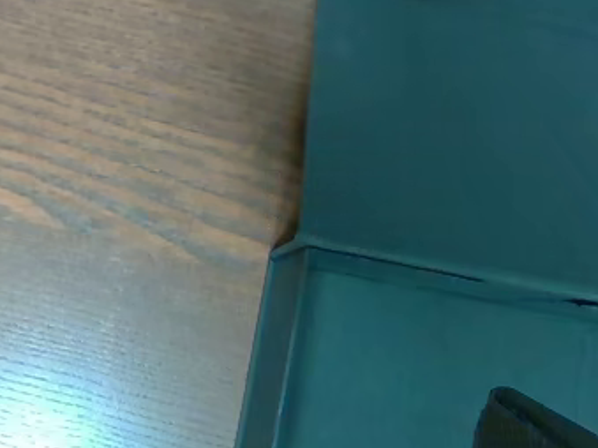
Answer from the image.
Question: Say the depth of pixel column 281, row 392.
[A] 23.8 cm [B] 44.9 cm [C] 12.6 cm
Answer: [A] 23.8 cm

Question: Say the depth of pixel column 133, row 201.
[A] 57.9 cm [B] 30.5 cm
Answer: [B] 30.5 cm

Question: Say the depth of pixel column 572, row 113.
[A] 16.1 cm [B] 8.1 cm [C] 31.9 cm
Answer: [C] 31.9 cm

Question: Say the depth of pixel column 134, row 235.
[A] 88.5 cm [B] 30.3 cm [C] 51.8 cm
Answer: [B] 30.3 cm

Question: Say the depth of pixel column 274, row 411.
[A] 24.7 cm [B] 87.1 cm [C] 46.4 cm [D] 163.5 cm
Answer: [A] 24.7 cm

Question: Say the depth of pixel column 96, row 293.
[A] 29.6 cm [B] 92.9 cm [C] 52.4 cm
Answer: [A] 29.6 cm

